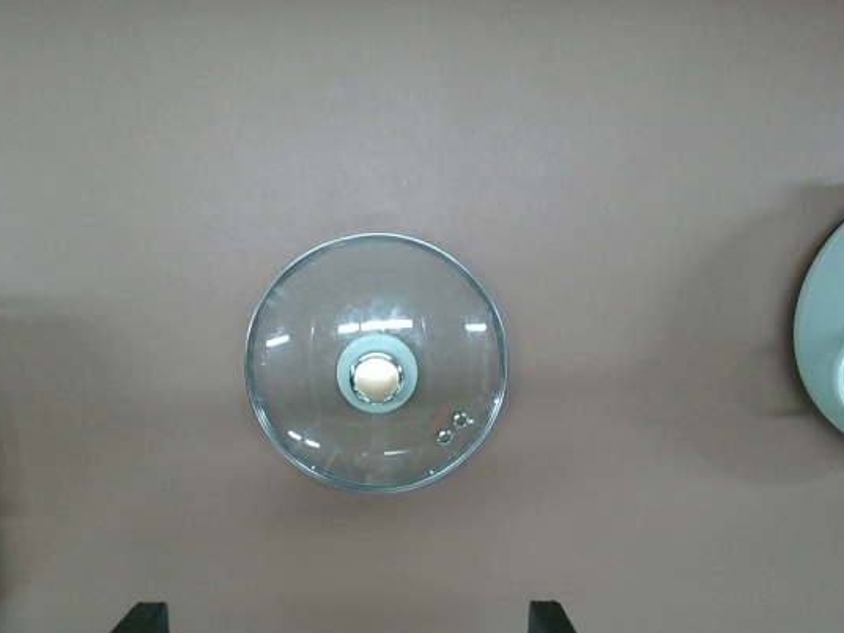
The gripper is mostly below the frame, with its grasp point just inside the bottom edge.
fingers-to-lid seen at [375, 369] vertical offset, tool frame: 4.3 cm up.
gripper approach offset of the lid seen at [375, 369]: 38.1 cm.
